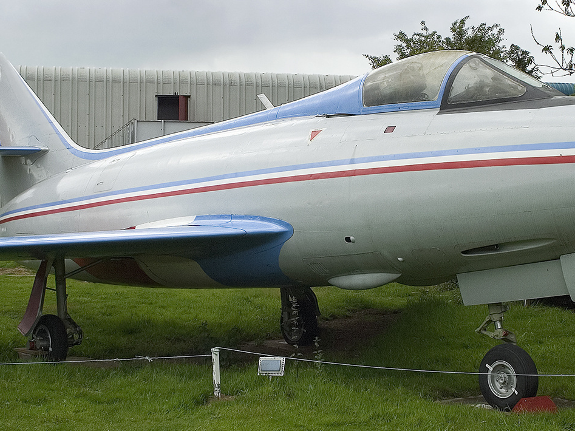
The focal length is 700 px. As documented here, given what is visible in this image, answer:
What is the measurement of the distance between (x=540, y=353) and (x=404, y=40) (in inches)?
453

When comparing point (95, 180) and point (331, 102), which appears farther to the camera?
point (95, 180)

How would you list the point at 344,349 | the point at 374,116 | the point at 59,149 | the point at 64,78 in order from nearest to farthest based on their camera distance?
the point at 374,116
the point at 344,349
the point at 59,149
the point at 64,78

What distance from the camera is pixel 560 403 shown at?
617 centimetres

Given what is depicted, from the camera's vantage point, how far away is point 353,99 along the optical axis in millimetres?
6990

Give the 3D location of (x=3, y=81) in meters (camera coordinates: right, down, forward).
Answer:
(-4.72, -2.24, 11.69)

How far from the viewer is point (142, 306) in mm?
12488

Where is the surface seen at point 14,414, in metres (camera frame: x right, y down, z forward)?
(-2.23, 1.62, 5.81)

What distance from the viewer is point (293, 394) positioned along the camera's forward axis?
6280 mm

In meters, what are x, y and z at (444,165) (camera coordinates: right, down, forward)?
(1.30, -0.41, 5.76)

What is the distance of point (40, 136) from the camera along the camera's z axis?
11.2 m

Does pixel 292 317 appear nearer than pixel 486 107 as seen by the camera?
No

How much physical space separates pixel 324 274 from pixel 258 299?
20.5 ft

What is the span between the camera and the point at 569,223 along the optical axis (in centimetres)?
529

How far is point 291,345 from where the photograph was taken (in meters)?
9.74

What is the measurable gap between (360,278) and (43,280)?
13.6 ft

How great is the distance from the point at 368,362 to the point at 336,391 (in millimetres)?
1731

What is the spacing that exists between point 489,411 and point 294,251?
231 cm

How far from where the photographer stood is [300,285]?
7.47 m

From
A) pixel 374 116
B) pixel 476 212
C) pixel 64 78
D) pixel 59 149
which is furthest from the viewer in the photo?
pixel 64 78

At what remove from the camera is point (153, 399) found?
246 inches

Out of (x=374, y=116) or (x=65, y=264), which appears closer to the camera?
(x=374, y=116)

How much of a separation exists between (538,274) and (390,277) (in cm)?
132
